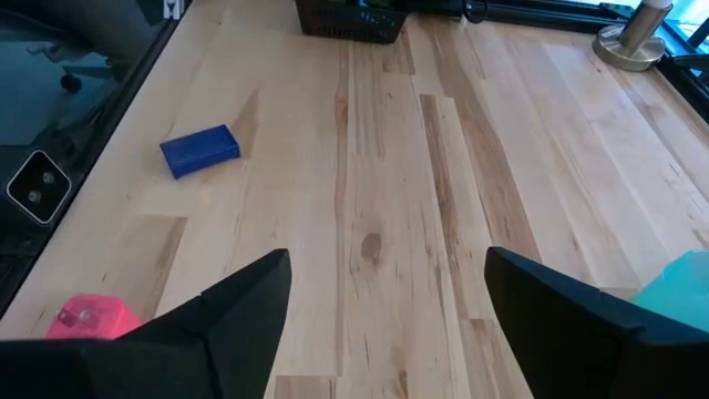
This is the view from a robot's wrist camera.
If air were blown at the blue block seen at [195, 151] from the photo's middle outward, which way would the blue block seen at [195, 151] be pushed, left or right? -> left
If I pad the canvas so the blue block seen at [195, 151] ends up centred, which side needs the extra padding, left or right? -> left
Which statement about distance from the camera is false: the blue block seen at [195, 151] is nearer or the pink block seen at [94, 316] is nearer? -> the blue block is nearer
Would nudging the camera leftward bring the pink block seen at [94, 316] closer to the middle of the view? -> yes
